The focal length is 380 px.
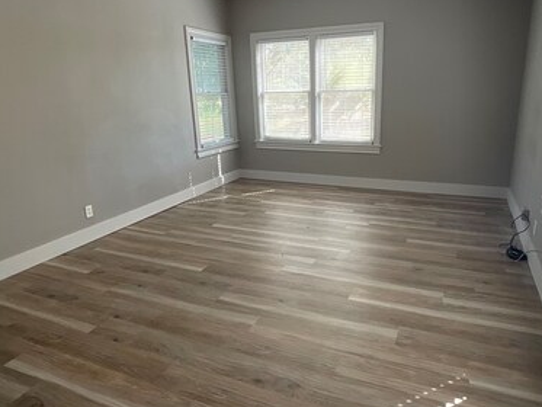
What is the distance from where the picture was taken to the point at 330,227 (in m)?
3.71

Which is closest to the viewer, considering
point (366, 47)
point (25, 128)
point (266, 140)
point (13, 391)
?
point (13, 391)

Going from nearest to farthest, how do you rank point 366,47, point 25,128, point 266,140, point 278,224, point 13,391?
point 13,391
point 25,128
point 278,224
point 366,47
point 266,140

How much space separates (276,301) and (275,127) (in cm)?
345

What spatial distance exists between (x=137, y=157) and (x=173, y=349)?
2.54 metres

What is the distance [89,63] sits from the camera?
3499 millimetres

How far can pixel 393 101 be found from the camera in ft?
15.0

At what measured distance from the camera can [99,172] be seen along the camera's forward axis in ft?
12.2

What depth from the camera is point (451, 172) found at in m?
4.50

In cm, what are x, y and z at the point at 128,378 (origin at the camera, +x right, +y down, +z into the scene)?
(-68, 85, 193)

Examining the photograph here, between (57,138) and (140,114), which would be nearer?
(57,138)

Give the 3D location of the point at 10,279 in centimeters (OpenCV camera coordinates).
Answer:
(-193, 56, 302)

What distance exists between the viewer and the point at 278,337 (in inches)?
84.3

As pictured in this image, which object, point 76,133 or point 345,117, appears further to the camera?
point 345,117

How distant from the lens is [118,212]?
13.1ft

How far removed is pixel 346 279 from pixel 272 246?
85cm

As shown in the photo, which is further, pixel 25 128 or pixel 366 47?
pixel 366 47

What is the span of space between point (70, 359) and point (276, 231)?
201 centimetres

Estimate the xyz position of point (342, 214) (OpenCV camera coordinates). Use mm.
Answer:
(795, 110, 4065)

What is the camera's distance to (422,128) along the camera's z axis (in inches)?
178

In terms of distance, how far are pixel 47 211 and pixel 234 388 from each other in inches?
94.1

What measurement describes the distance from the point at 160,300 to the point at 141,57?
2653 mm

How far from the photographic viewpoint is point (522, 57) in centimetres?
384
